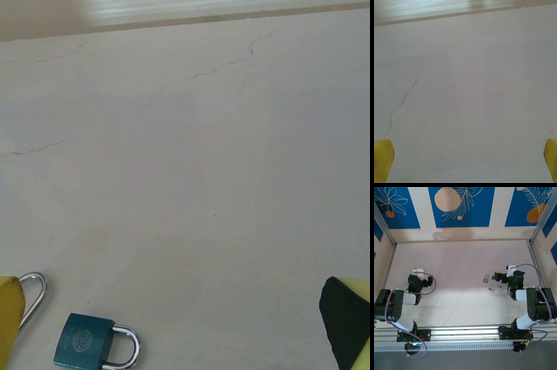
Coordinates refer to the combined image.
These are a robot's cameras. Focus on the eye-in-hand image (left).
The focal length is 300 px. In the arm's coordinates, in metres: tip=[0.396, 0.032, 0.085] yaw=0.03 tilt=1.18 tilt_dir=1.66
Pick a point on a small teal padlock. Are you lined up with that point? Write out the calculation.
Small teal padlock: pixel (89, 343)
Spot straight below the gripper: (193, 348)
Error right in the image ~ -0.050 m
Error up in the image ~ 0.001 m
Image right, in the arm's axes = (cos(yaw), sin(yaw)) = (cos(0.03), sin(0.03)) = (1.000, 0.030)
Image up, in the arm's axes = (-sin(yaw), cos(yaw)) = (-0.030, 1.000)
Move = error right * image right + error up * image up = -0.050 * (1.000, 0.030) + 0.001 * (-0.030, 1.000) = (-0.050, -0.001) m
New position = tip + move = (0.396, 0.032) + (-0.050, -0.001) = (0.346, 0.031) m
Length of the move = sqrt((-0.050)**2 + (-0.001)**2) = 0.050 m
Lined up (within 0.02 m)? 0.050 >= 0.02, so no
